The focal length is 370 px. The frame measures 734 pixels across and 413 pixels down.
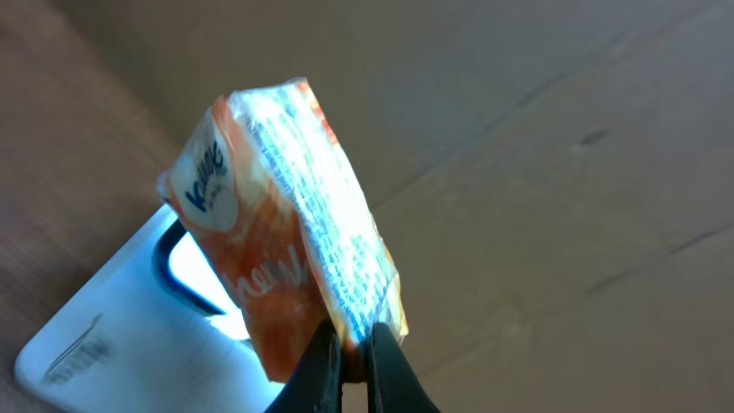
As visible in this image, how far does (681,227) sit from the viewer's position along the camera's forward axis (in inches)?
9.58

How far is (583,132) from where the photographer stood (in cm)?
23.7

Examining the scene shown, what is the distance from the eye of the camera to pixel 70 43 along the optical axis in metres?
0.254

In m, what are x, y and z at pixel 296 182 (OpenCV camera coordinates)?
(-0.017, -0.005, 0.092)

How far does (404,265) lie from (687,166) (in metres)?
0.199

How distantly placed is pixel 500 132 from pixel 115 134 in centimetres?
25.3

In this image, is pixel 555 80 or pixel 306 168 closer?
pixel 306 168

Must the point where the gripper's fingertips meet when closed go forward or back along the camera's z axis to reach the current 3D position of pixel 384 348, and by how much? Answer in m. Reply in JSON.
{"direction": "back", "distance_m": 0.019}

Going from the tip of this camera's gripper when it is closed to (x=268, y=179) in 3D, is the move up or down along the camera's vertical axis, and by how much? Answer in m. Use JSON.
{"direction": "up", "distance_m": 0.041}

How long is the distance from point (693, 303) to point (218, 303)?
1.023 ft

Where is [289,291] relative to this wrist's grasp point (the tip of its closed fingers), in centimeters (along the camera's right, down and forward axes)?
(-2.0, -1.2, 0.4)

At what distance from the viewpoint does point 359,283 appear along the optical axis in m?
0.094

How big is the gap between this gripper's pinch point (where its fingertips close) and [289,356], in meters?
0.025

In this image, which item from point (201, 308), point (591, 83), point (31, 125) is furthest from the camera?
point (591, 83)

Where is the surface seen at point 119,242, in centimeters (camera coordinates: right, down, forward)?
(-13.2, 2.1, 20.0)

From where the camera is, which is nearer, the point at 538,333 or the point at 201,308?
the point at 201,308

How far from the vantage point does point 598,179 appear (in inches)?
9.65

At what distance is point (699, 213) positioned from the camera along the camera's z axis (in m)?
0.238

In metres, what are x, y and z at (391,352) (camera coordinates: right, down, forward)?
(0.006, 0.029, 0.074)

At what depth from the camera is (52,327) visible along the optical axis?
136mm

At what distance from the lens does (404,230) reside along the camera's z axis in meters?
0.294

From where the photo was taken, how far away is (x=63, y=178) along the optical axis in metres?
0.197

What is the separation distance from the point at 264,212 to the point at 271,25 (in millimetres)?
216

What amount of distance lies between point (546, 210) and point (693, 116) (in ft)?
0.320

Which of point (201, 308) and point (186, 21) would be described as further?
point (186, 21)

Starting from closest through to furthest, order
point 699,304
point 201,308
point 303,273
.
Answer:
point 303,273 → point 201,308 → point 699,304

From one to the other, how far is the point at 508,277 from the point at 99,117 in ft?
1.008
